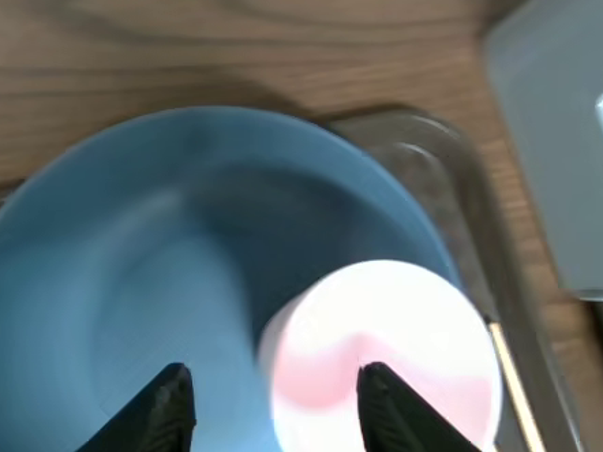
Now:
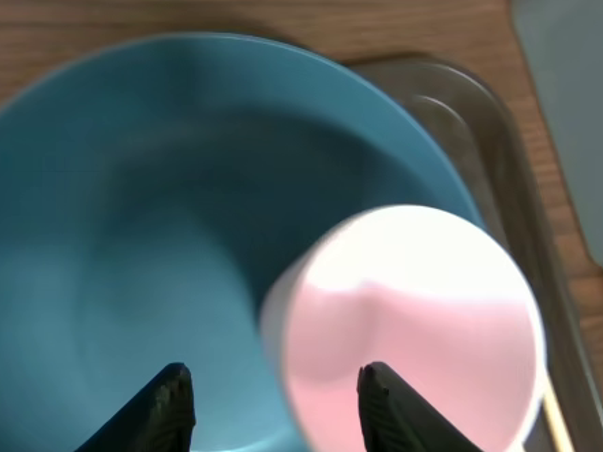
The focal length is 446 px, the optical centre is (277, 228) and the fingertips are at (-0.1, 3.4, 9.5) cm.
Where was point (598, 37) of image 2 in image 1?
[557, 90]
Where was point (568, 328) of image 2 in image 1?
[539, 350]
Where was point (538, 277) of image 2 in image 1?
[510, 304]
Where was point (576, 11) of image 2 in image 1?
[537, 66]
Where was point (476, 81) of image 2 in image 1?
[450, 129]
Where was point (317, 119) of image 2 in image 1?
[306, 174]
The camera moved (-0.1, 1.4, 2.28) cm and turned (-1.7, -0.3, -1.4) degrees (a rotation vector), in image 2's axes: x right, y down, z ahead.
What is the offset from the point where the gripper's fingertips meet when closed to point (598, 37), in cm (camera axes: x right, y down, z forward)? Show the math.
Same point in image 1: (557, 90)
Lens distortion: small
Without the rotation = (557, 90) rotated by (1.7, 0.3, 1.4) degrees = (566, 82)
Shift in y = 82 - 37 = 45 px
Pixels from centre = 82 - 228 = -146 px
Depth = (focal length × move down - pixels from centre × move ahead) / shift = (446 × 1.4 - (-146) × 2.28) / 45 = (624.4 - (-332.88)) / 45 = 957.28 / 45 = 21.3 cm
Right of the camera ≈ 15.6 cm
Down from the camera ≈ -9.3 cm
Offset = (right, down, depth) - fingertips = (15.6, -9.3, 21.3) - (-0.1, 3.4, 9.5) = (15.7, -12.7, 11.8) cm
Would the fingertips close on that exact spot? no
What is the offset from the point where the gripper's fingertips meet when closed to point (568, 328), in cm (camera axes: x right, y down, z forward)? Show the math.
Same point in image 1: (539, 350)
Lens distortion: small
Without the rotation = (539, 350) rotated by (1.7, 0.3, 1.4) degrees = (537, 343)
Shift in x = 537 - 568 = -31 px
Pixels from centre = 537 - 277 = 260 px
Depth = (focal length × move right - pixels from centre × move ahead) / shift = (446 × (-0.1) - 260 × 2.28) / (-31) = (-44.6 - 592.8) / (-31) = -637.4 / (-31) = 20.6 cm
Right of the camera ≈ 13.6 cm
Down from the camera ≈ 4.7 cm
Offset = (right, down, depth) - fingertips = (13.6, 4.7, 20.6) - (-0.1, 3.4, 9.5) = (13.7, 1.3, 11.1) cm
Would the fingertips close on that exact spot? no
